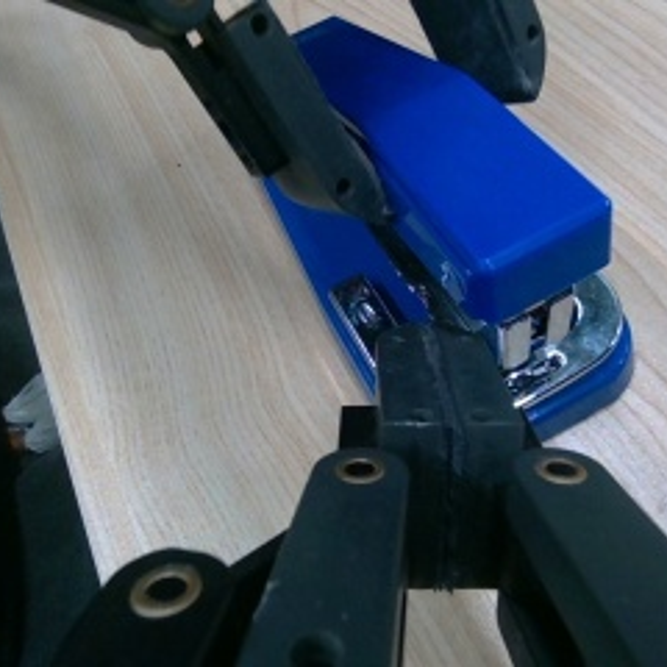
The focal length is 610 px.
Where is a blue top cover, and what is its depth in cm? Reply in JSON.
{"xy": [504, 215], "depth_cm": 8.6}
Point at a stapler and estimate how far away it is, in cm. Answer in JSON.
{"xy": [446, 223], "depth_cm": 8.8}
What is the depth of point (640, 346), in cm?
13.6
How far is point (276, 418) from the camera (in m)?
0.141
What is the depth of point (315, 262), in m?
0.149
